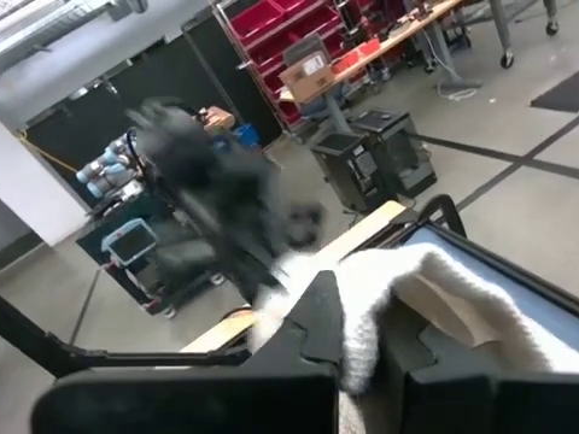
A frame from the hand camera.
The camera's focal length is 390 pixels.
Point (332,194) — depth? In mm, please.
about 3139 millimeters
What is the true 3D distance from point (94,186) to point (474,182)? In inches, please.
about 97.3 inches
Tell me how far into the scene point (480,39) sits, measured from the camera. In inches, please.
about 171.4 inches
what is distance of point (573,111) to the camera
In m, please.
about 2.377 meters
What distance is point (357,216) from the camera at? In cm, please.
about 272.6 centimeters
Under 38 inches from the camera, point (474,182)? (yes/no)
no
